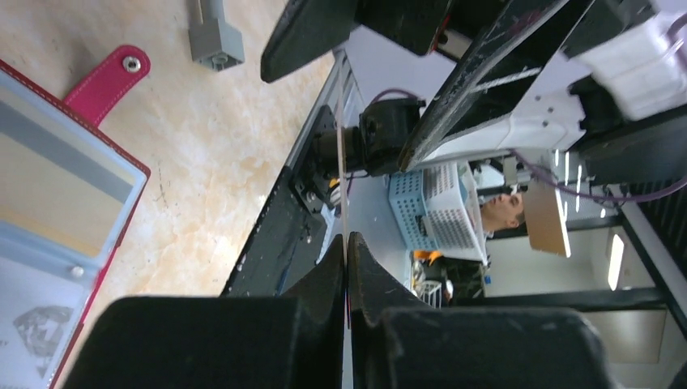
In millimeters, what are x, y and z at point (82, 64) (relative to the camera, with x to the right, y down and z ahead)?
(-161, -78, 208)

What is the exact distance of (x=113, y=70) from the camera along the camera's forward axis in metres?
0.21

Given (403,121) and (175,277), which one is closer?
(175,277)

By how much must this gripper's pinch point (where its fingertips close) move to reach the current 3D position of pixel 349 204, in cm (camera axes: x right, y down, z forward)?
(0.1, -0.2, 44.5)

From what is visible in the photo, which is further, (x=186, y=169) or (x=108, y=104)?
(x=186, y=169)

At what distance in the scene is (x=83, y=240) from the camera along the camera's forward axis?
18.5 centimetres

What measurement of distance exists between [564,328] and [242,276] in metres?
0.31

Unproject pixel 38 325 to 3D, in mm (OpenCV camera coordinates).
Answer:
(-29, 12, 32)

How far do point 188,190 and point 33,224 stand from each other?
0.362 ft

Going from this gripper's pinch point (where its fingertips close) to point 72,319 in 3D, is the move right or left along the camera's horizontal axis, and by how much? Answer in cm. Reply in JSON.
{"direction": "left", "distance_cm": 2.6}

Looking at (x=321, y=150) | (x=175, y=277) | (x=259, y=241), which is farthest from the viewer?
(x=321, y=150)

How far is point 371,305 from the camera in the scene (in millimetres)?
77

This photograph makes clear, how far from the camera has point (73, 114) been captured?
0.634ft

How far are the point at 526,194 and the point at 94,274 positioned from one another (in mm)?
1107

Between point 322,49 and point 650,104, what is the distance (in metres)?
0.37

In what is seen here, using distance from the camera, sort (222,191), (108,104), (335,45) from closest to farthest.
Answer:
1. (335,45)
2. (108,104)
3. (222,191)

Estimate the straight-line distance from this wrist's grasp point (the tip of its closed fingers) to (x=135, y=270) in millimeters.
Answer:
155

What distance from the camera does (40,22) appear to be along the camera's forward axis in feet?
0.62

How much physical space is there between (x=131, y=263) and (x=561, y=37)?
0.851 ft

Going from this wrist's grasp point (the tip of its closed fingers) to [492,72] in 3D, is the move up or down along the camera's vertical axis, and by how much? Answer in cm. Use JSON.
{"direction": "up", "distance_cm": 6.8}

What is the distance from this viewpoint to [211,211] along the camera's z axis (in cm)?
29.2

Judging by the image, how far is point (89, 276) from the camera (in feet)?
0.61

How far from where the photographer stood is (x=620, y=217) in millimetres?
3763

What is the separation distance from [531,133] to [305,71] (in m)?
0.32

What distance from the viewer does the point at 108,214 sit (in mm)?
199

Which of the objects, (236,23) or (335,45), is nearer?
(335,45)

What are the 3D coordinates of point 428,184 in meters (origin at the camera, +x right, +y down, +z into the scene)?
(0.192, -0.025, 0.854)
